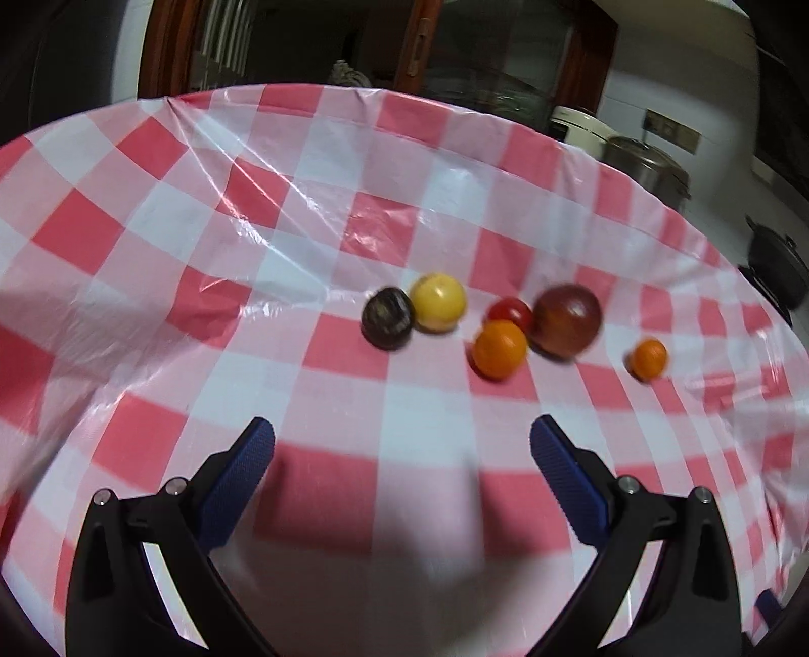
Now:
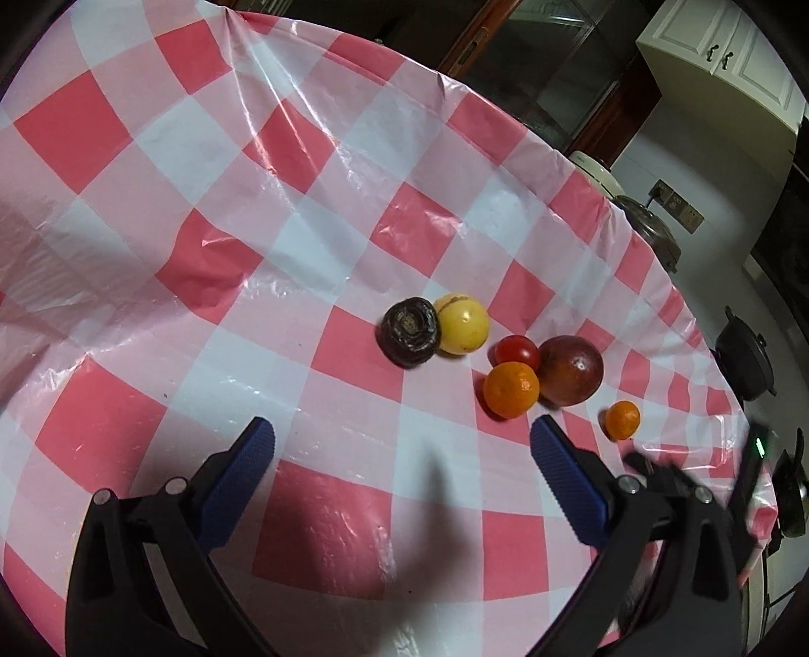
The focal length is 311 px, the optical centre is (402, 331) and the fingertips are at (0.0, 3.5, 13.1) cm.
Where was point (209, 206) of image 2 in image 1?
[198, 260]
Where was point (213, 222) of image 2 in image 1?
[204, 271]
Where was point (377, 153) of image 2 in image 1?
[327, 175]
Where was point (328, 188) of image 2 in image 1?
[292, 217]
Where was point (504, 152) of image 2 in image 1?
[437, 133]
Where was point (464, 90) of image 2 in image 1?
[382, 94]
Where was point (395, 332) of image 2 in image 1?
[373, 321]
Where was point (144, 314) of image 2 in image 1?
[165, 352]
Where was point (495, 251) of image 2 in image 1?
[460, 226]
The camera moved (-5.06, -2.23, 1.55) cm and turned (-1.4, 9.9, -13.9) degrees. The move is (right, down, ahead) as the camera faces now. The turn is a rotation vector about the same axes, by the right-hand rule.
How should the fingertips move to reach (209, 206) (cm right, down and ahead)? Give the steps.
Same point in image 1: (198, 260)
Lens distortion: too large to triangulate
Estimated depth ≈ 14.5 cm
Right of the camera ≈ -11.3 cm
Down from the camera ≈ -7.3 cm
Offset = (right, down, depth) − fingertips = (-11.3, -7.3, 14.5) − (0.0, 3.5, 13.1) = (-11.3, -10.8, 1.4) cm
Between the fingers? no
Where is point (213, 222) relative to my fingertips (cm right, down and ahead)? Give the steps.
Same point in image 1: (204, 271)
Lens distortion: too large to triangulate
Estimated depth ≈ 14.9 cm
Right of the camera ≈ -11.1 cm
Down from the camera ≈ -6.4 cm
Offset = (right, down, depth) − fingertips = (-11.1, -6.4, 14.9) − (0.0, 3.5, 13.1) = (-11.1, -9.9, 1.8) cm
Between the fingers? no
